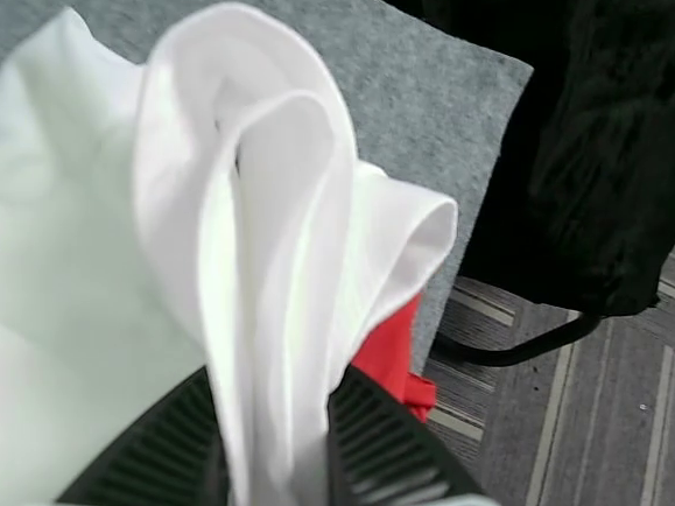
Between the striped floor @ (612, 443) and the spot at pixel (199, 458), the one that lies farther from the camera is the striped floor @ (612, 443).
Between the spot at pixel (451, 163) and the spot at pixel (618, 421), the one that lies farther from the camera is the spot at pixel (618, 421).
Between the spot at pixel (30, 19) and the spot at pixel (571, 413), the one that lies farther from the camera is the spot at pixel (571, 413).
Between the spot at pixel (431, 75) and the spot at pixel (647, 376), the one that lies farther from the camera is the spot at pixel (647, 376).
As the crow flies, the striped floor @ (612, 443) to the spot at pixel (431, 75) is 39.1 inches.
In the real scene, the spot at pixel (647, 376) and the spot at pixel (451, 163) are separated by 40.5 inches, point to point.
